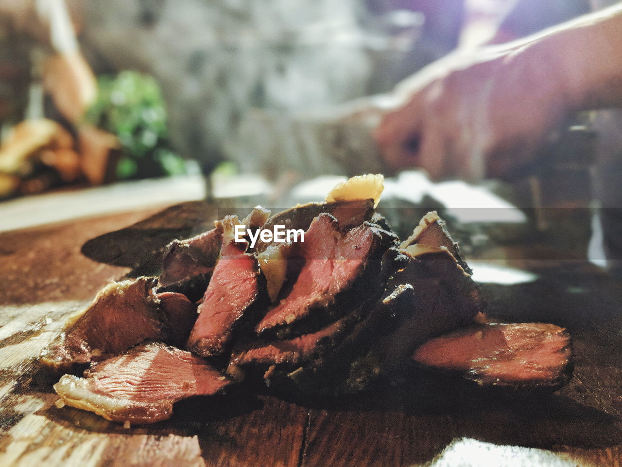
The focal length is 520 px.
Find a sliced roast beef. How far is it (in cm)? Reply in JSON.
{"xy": [141, 384], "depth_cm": 21.6}
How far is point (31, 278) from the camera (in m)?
0.304
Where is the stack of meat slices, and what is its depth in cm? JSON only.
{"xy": [294, 314], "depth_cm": 20.7}
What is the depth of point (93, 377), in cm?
21.9
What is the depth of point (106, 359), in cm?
23.0
